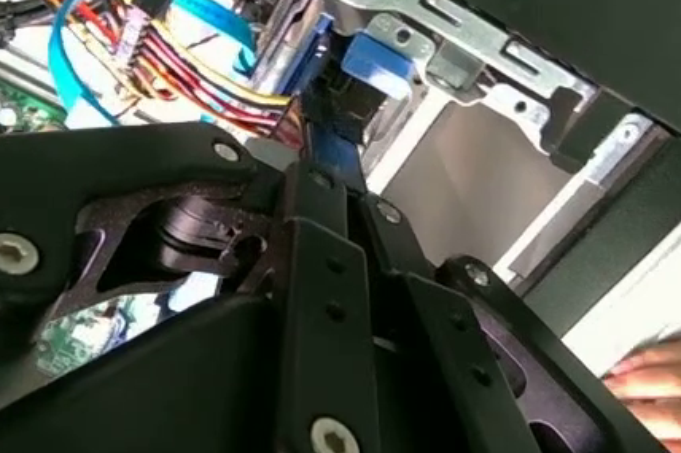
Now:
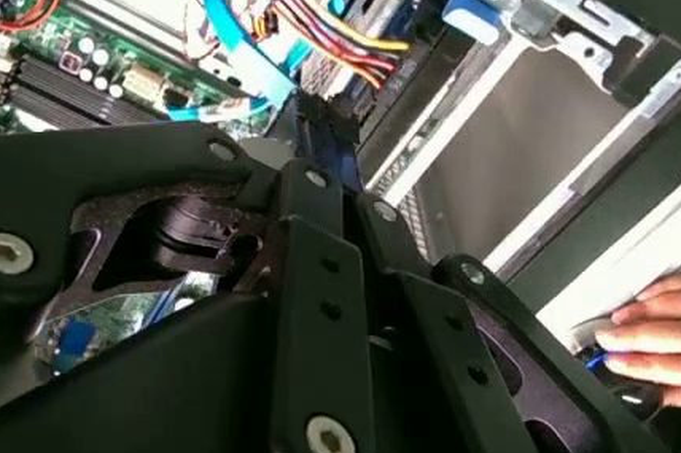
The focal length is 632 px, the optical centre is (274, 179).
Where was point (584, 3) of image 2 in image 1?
[507, 49]
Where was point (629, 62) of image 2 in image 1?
[568, 118]
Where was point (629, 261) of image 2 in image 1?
[601, 331]
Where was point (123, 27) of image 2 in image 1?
[34, 84]
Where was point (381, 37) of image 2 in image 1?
[274, 91]
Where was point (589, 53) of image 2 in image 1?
[520, 107]
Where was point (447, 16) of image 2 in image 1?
[348, 66]
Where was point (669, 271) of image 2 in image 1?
[643, 342]
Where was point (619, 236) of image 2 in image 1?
[571, 325]
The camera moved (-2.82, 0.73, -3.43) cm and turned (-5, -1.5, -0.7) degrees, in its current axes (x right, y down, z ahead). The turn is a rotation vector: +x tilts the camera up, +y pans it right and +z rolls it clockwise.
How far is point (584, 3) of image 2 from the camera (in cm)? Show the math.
Match in image 1: (507, 49)
Lens distortion: small
With the camera's turn undone = (507, 49) rotated by (5, 1.5, 0.7) degrees = (533, -8)
Disparity in x = 533 - 584 = -51 px
Pixels from centre = 533 - 274 = 259 px
Depth = (focal length * move right - pixels from centre * move ahead) / disparity = (632 * (-2.82) - 259 * (-3.43)) / (-51) = (-1782.24 - (-888.37)) / (-51) = -893.87 / (-51) = 17.5 cm
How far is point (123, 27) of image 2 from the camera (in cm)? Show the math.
Match in image 1: (34, 84)
Lens distortion: small
With the camera's turn undone = (34, 84) rotated by (5, 1.5, 0.7) degrees = (50, 25)
Disparity in x = 50 - 123 = -73 px
Pixels from centre = 50 - 274 = -224 px
Depth = (focal length * move right - pixels from centre * move ahead) / disparity = (632 * (-2.82) - (-224) * (-3.43)) / (-73) = (-1782.24 - 768.32) / (-73) = -2550.56 / (-73) = 34.9 cm
